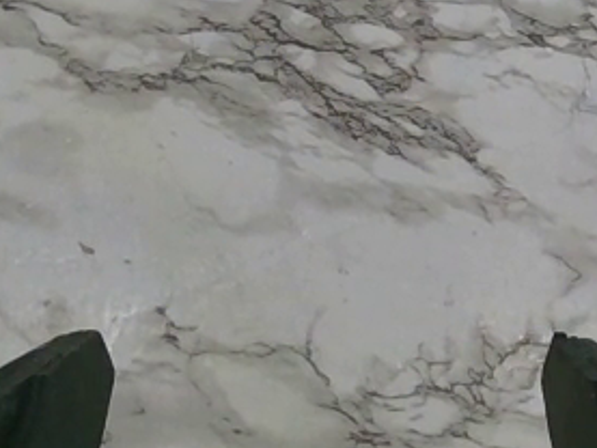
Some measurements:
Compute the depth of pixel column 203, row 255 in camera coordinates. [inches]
12.0 inches

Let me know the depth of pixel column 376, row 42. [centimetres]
33.2 centimetres

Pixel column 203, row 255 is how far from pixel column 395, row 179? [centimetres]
7.7 centimetres

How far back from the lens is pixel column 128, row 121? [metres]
0.311 metres

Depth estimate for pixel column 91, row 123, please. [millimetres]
309 millimetres

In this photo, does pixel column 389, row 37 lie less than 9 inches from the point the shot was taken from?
no

